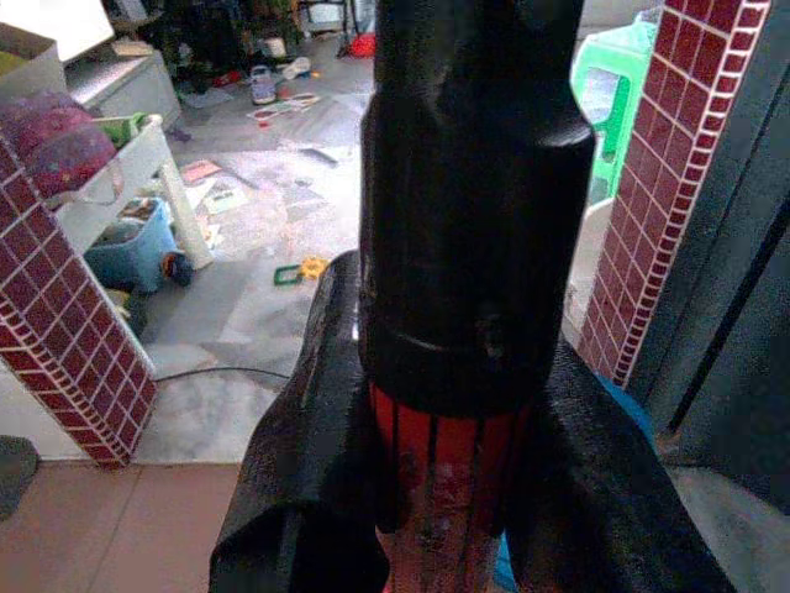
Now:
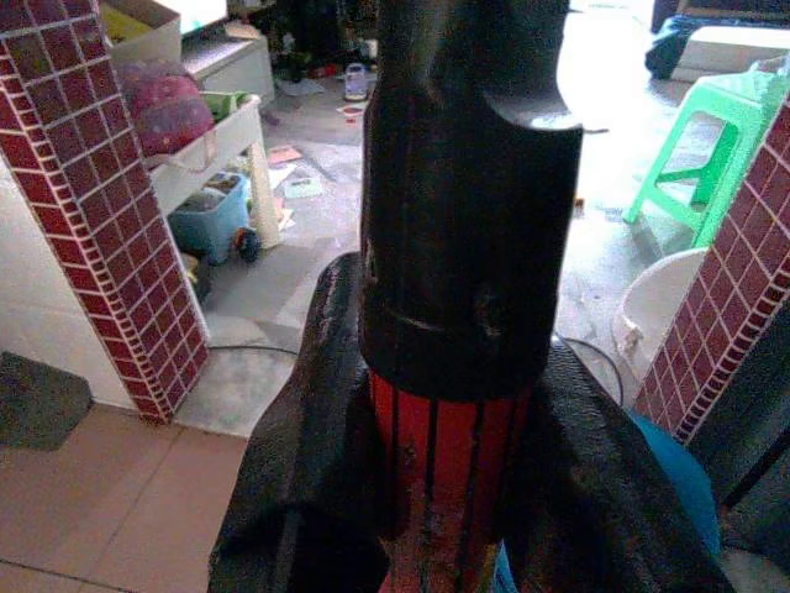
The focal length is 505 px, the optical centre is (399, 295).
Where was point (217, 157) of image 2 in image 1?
[127, 185]
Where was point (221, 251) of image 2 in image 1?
[151, 280]
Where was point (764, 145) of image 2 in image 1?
[643, 94]
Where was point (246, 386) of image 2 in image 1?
[201, 411]
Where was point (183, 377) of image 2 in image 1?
[133, 415]
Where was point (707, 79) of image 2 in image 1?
[597, 36]
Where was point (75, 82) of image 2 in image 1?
out of view
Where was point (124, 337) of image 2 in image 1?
[59, 388]
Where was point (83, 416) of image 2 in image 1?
[32, 478]
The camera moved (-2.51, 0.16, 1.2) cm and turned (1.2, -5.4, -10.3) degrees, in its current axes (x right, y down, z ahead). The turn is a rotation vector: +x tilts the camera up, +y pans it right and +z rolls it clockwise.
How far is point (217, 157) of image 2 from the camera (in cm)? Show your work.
In image 1: (127, 185)
Lens distortion: small
With the camera's turn undone = (127, 185) rotated by (-1.2, 5.4, 10.3) degrees = (208, 160)
Parallax in x = 208 - 217 = -9 px, too small to triangulate
Estimated depth ≈ 105.2 cm
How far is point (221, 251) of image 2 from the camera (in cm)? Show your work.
In image 1: (151, 280)
Lens distortion: small
With the camera's turn undone = (151, 280) rotated by (-1.2, 5.4, 10.3) degrees = (213, 253)
Parallax in x = 213 - 221 = -8 px, too small to triangulate
Estimated depth ≈ 129.3 cm
